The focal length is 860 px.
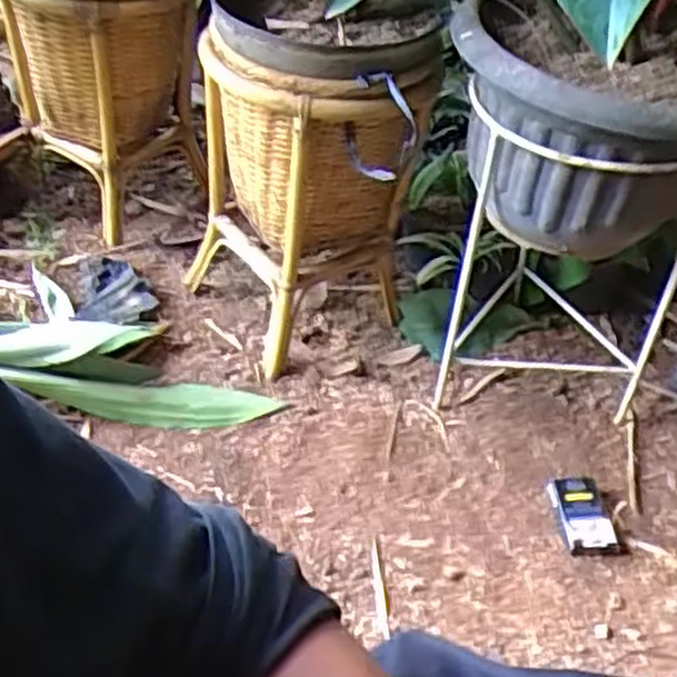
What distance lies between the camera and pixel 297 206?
107.0 cm

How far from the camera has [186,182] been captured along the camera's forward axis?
151.2 centimetres

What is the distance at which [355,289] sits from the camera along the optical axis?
1.369 metres

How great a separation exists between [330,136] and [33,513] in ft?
2.461

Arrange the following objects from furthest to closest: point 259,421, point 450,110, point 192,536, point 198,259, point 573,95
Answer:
point 450,110 → point 198,259 → point 259,421 → point 573,95 → point 192,536

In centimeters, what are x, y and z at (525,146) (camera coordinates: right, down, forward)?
(18.6, -19.2, 86.2)

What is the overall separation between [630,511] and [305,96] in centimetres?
62.1

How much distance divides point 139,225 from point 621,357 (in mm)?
785

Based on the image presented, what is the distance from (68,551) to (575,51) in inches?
30.16

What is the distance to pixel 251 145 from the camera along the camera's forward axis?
1.010m

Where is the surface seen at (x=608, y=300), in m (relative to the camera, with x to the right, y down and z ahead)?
(0.407, -0.057, 1.312)

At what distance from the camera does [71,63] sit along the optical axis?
3.878 feet

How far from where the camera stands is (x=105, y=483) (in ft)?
0.954

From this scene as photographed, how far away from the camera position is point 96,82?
3.925 ft

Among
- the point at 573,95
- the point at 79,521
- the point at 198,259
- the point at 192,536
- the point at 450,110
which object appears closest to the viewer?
the point at 79,521

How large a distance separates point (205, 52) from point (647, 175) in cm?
50.9

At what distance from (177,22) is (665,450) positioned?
0.882m

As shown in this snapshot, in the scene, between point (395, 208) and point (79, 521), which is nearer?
point (79, 521)

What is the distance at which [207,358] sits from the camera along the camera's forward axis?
1192mm

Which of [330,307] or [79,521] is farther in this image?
[330,307]

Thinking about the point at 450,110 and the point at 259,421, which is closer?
the point at 259,421

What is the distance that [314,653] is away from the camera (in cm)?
31.8

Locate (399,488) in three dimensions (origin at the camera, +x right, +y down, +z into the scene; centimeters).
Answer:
(7.4, 18.3, 105.5)
